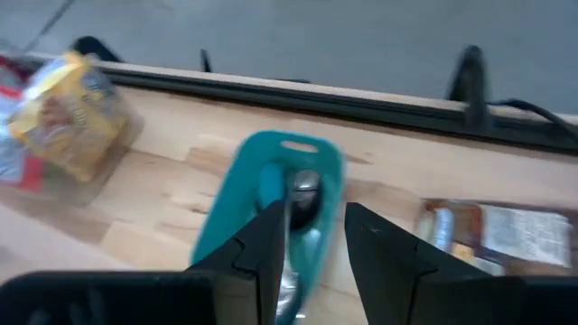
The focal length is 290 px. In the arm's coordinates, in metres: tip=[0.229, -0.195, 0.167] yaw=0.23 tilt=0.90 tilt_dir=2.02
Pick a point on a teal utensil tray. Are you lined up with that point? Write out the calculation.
Teal utensil tray: at (292, 150)
Spot straight below the gripper: (354, 280)
Gap right in the picture ≈ -0.047 m
Gap up in the picture ≈ 0.119 m
Picture right, in the arm's axes = (cos(yaw), sin(yaw)) = (cos(0.23), sin(0.23)) = (0.974, 0.228)
Picture up, in the arm's axes = (-sin(yaw), cos(yaw)) = (-0.228, 0.974)
Move = gap right · picture right + gap up · picture up = -0.047 · (0.974, 0.228) + 0.119 · (-0.228, 0.974) = (-0.073, 0.105) m
Target = tip + move = (0.229, -0.195) + (-0.073, 0.105) = (0.156, -0.090) m
Length of the move = √((-0.073)² + 0.105²) = 0.128 m
Lined up (within 0.02 m)? 0.128 ≥ 0.02, so no
